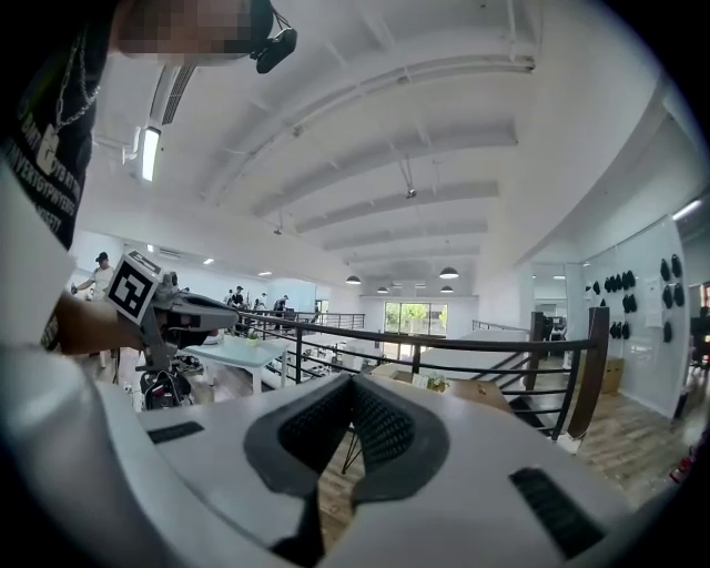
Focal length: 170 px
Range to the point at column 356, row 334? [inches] Looks like 62.6 in.
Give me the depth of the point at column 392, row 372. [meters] 1.148 m.
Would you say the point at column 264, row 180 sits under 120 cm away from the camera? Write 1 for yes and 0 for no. 0
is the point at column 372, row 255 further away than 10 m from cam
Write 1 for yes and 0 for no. 0
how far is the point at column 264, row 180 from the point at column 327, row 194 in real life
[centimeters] Close to 140.8 cm.
